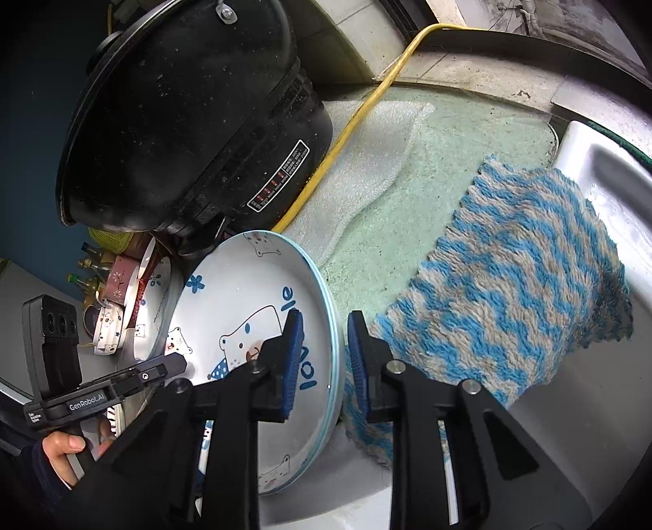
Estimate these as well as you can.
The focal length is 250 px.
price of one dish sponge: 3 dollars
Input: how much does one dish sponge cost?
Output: one dish sponge costs 3 dollars.
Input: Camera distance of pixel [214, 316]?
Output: 7.8 inches
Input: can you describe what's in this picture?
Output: a black gripper is reaching toward a white dish with bear drawings, next to a striped knitted cloth by a sink and a big black appliance, with another gripper held by a hand at the left.
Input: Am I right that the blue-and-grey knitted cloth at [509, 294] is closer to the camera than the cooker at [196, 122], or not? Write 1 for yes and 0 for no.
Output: 1
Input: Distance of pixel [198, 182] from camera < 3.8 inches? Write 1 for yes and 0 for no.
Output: 0
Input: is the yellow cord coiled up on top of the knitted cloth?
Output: no, it isn't on the cloth at all.
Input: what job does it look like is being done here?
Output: handling dishes by the sink
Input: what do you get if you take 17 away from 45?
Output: 45 minus 17 is 28.
